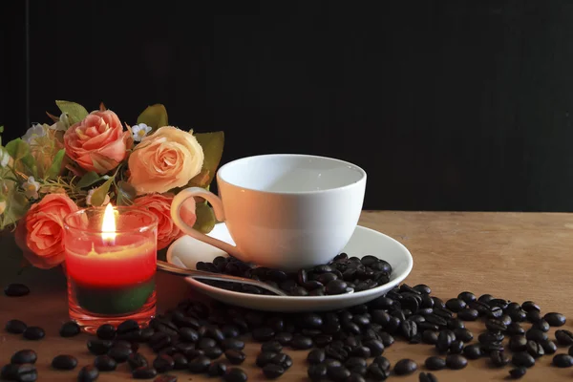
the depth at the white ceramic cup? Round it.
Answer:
It's about 0.67 m away.
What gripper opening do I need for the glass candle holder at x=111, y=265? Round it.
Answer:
My estimate is 0.05 m.
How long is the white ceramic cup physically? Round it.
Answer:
About 0.12 m.
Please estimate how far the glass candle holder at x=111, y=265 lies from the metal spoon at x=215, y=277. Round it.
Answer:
That's roughly 0.06 m.
